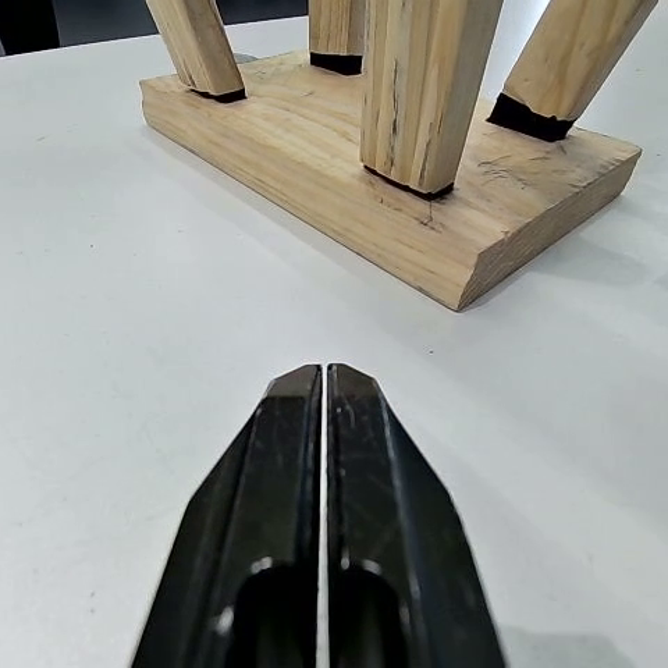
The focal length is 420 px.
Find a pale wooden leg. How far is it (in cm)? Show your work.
Position in the image: (579, 41)
Edges: (534, 34), (603, 80)
Apparent size = sqrt((603 - 534)^2 + (80 - 34)^2) = 83 px
Physical size: about 3.8 cm
Depth = focal length * physical size / apparent size = 420 * 3.8 / 83 = 19.2 cm
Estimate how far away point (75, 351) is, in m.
0.139
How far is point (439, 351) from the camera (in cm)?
14.4
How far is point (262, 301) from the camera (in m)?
0.159
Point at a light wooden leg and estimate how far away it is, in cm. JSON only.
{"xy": [189, 27], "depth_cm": 19.5}
